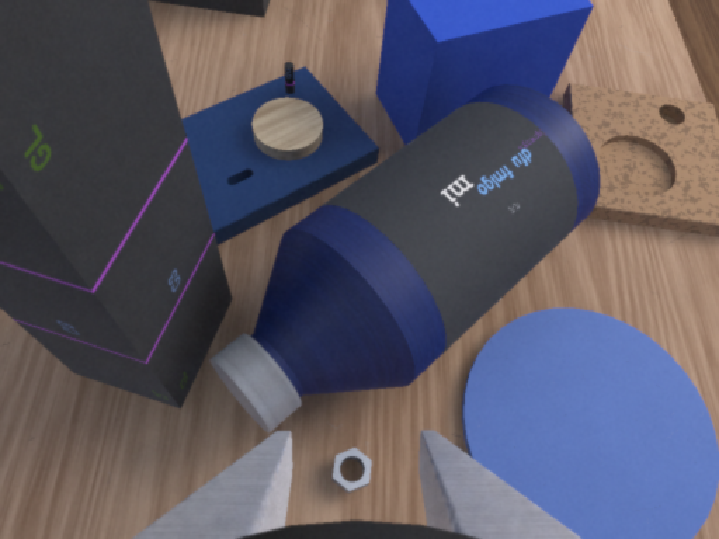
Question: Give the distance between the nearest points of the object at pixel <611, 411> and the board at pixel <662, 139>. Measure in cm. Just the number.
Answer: 5.1

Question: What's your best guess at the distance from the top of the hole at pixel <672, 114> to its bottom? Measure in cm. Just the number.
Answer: 0.7

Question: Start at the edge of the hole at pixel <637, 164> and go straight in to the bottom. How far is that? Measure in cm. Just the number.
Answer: 0.4

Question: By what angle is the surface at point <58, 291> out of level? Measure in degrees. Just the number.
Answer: 90

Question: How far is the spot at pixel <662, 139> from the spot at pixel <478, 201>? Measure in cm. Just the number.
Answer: 15.6

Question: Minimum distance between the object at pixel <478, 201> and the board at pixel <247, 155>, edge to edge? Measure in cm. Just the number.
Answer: 2.8

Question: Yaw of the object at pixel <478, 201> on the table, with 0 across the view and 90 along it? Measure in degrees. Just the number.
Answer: 43

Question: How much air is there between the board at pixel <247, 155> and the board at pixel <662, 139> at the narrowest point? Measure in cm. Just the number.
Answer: 9.4

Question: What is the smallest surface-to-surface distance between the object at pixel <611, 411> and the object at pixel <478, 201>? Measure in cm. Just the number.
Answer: 1.5

